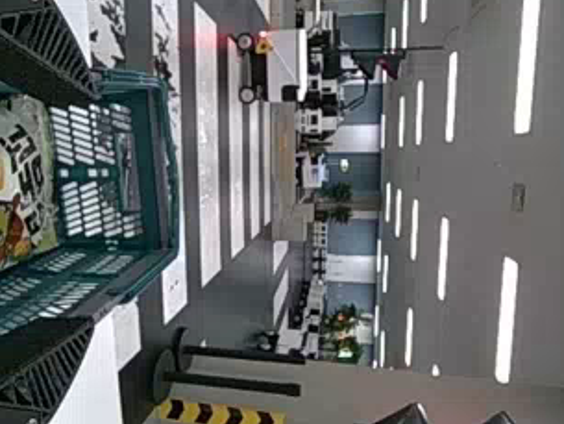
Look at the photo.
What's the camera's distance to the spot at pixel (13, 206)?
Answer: 0.34 m
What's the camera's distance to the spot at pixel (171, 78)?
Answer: 2.56 m
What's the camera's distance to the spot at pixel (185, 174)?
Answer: 2.85 m
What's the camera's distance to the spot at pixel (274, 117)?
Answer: 6.61 m
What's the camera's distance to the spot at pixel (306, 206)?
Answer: 8.52 m
